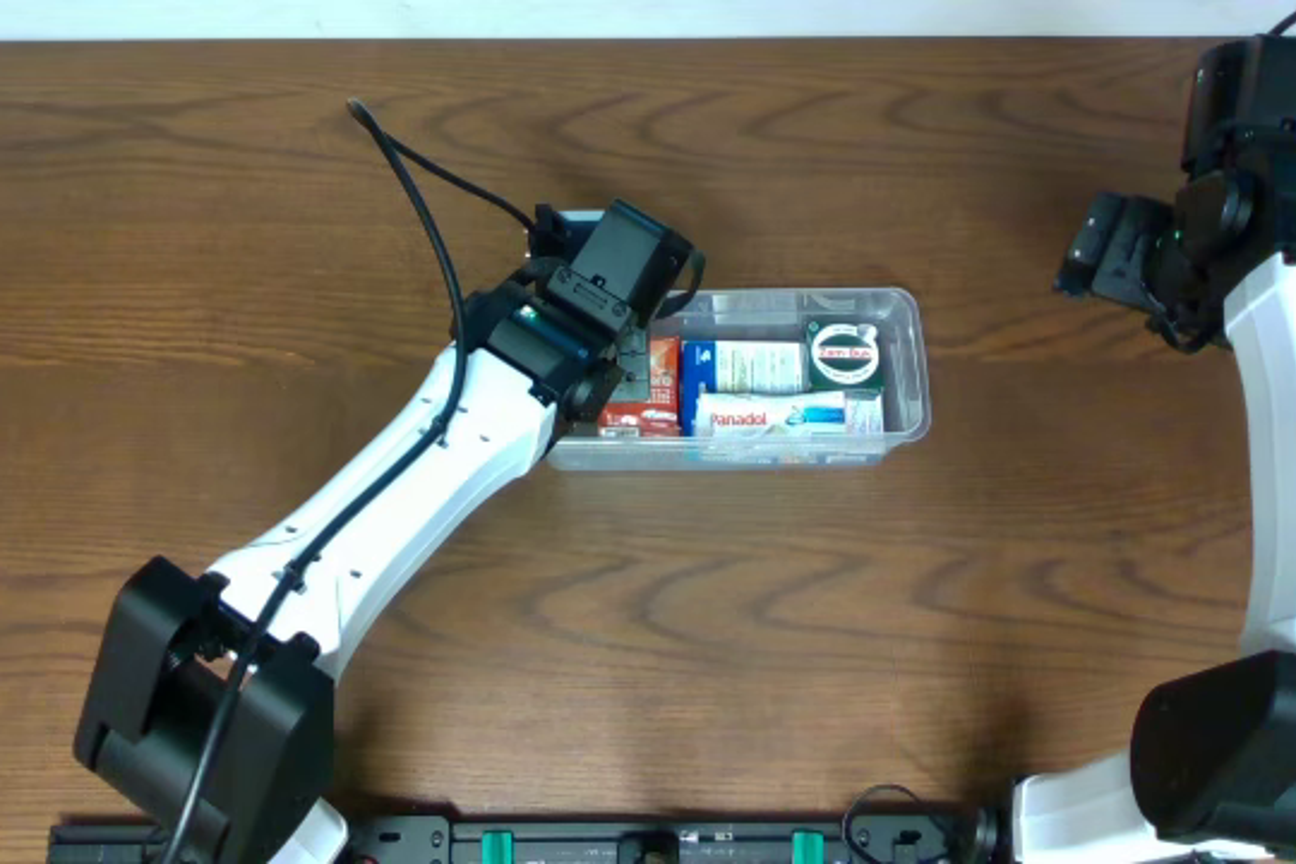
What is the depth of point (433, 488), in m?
0.489
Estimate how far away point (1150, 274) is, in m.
0.648
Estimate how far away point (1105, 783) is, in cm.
58.1
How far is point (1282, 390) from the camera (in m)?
0.467
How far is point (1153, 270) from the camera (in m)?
0.639
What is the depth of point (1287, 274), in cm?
46.9
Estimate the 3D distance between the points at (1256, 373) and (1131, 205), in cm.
21.7
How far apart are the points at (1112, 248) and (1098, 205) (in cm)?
3.8
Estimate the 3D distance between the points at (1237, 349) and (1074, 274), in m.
0.211
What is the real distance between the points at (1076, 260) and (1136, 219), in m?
0.044
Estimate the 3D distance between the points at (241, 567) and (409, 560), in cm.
7.6
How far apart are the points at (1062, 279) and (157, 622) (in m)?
0.577
